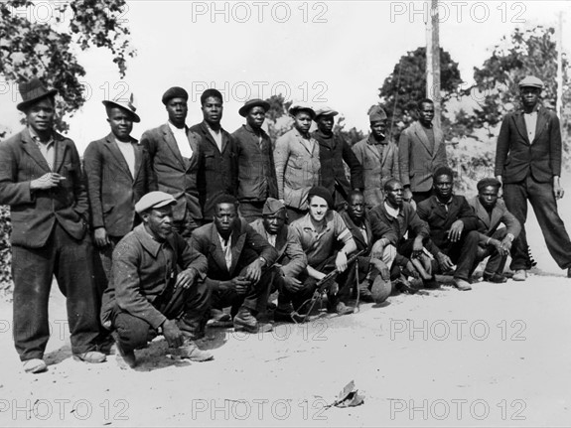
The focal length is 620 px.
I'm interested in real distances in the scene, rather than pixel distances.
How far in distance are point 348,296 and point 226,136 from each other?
82.0 inches

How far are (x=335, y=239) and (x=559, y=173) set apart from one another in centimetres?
321

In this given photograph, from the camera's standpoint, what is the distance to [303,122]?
6.67m

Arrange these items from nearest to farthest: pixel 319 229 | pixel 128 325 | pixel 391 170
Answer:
1. pixel 128 325
2. pixel 319 229
3. pixel 391 170

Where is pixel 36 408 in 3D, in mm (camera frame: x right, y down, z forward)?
(-1727, 1348, 4314)

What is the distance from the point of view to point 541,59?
89.9ft

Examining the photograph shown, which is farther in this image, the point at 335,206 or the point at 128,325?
the point at 335,206

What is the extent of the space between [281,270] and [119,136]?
6.28ft

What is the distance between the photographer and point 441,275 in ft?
26.0

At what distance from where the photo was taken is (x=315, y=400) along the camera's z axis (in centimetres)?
414

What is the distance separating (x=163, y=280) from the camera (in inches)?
197

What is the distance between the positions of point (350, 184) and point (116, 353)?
3.39 metres

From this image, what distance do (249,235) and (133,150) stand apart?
4.25 feet

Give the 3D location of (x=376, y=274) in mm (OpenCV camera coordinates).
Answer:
(964, 639, 6549)

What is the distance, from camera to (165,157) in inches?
229

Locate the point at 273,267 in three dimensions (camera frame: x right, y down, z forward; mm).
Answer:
(-111, 500, 5798)

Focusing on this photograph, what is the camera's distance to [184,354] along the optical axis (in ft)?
16.3

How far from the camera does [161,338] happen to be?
5.70 meters

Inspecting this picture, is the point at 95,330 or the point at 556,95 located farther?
the point at 556,95

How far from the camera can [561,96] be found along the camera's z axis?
26.1 m

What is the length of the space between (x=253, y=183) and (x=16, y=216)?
2408 mm

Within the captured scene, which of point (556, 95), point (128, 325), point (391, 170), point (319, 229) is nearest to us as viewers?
point (128, 325)
